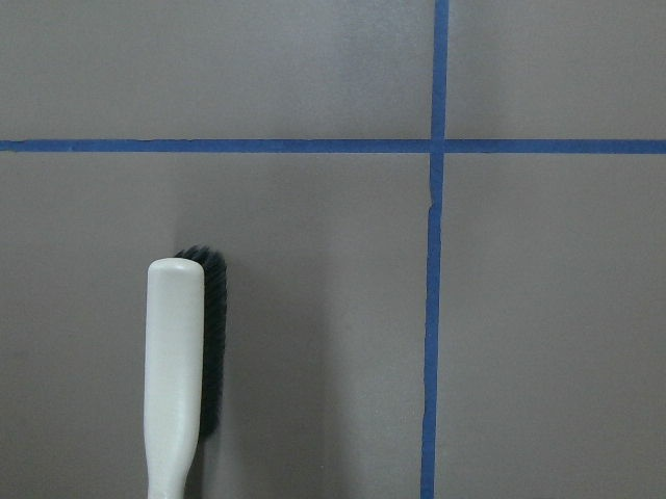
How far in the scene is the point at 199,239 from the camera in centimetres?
37.8

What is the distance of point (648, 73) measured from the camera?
33.9 cm

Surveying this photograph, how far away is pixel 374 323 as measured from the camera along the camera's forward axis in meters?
0.367

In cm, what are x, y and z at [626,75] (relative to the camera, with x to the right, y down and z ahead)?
(20.8, -12.3, 34.1)

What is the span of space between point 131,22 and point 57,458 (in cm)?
36.1

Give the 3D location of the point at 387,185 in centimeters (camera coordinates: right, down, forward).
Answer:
(4.0, -4.7, 36.1)

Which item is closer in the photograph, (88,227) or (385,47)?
(385,47)

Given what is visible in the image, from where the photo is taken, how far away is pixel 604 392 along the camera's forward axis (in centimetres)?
35.1

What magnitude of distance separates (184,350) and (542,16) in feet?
1.135

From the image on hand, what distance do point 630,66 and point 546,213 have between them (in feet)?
0.389

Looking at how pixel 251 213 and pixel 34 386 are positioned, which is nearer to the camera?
pixel 251 213

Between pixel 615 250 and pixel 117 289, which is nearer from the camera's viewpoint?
pixel 615 250

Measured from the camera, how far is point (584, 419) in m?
0.353

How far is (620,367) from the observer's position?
1.147ft

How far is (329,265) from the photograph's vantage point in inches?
14.51

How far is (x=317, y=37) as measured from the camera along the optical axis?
1.189 feet

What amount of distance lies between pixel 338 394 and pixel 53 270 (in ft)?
0.828

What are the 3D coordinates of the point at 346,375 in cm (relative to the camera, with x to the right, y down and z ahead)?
(0.9, 9.9, 37.1)

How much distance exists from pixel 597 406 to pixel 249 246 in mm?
286

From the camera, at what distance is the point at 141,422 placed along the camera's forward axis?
39.0 centimetres

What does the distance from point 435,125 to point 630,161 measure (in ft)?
0.460
